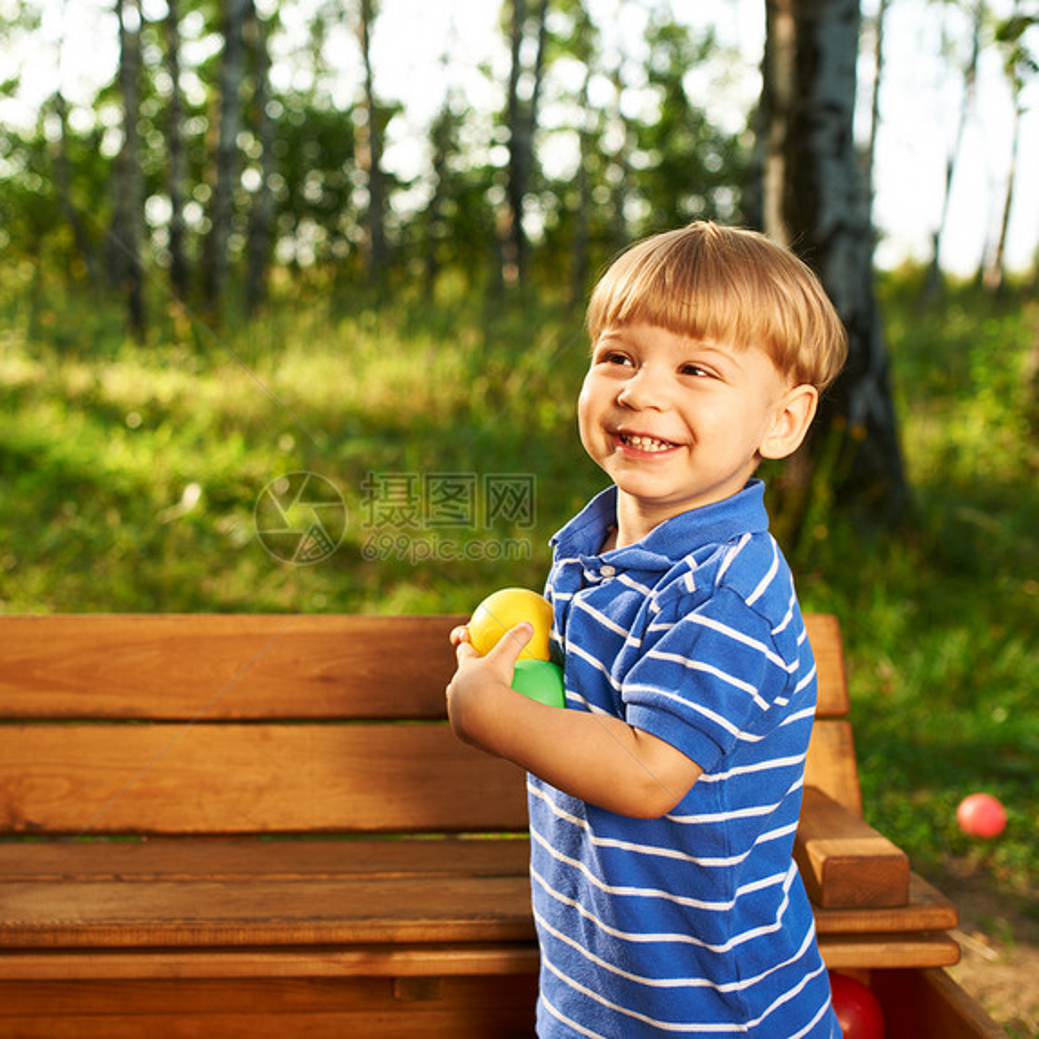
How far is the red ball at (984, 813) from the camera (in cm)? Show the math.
Edge pixels: (956, 816), (1007, 816)
True span ≈ 16.3 cm
Span in the image = 1007 - 956 = 51 px
Focal length ≈ 1060 px
Distance from the camera = focal length · true span / span in the image = 1060 · 16.3 / 51 = 338.8 cm
